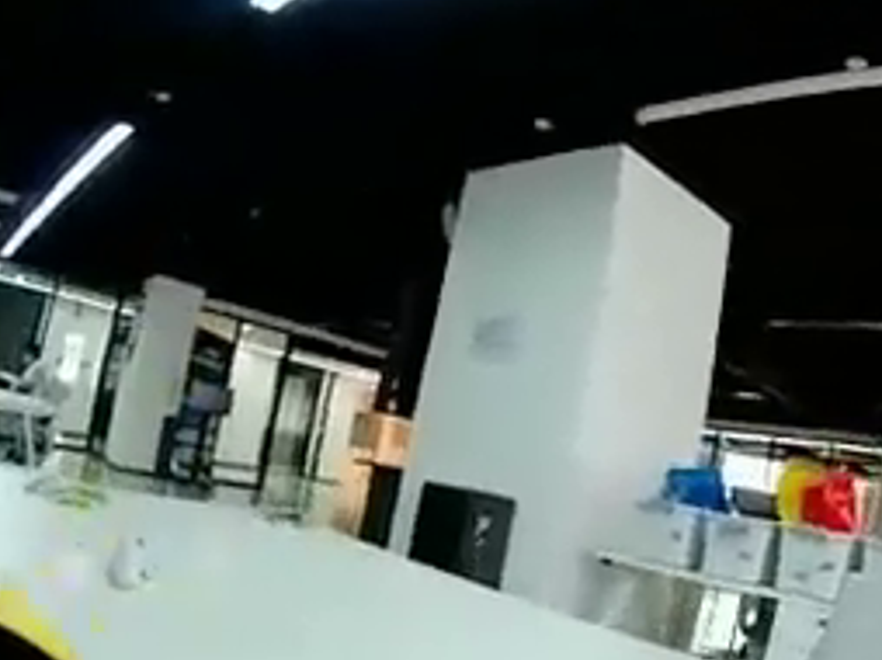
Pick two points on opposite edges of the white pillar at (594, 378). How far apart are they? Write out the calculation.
Actual size ~ 140.2 cm
Edges: (433, 343), (708, 403)
Apparent size = sqrt((708 - 433)**2 + (403 - 343)**2) = 281 px
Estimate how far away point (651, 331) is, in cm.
324.5
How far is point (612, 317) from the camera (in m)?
3.060
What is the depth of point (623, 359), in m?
3.128
